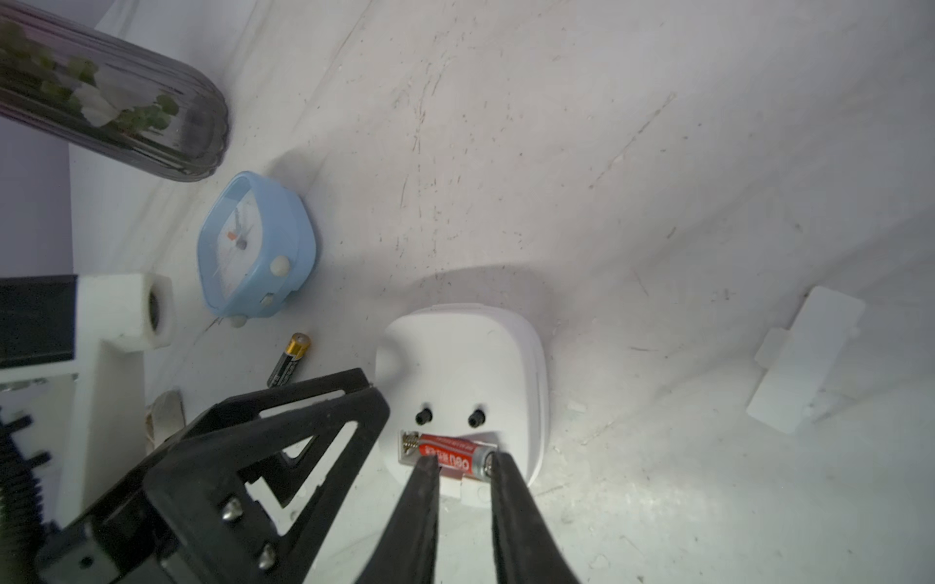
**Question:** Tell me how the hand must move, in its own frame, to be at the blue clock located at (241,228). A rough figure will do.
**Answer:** Move the gripper 172 millimetres left, 12 millimetres up and 181 millimetres forward.

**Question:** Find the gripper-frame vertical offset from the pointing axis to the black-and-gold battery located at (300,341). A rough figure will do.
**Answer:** The gripper's vertical error to the black-and-gold battery located at (300,341), expressed in its own frame, is 62 millimetres down.

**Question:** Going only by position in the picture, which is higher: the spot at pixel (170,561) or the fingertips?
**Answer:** The fingertips are higher in the picture.

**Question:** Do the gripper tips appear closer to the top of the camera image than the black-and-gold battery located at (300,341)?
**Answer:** No.

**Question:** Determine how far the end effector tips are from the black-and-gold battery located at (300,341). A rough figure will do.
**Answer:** It's 203 millimetres.

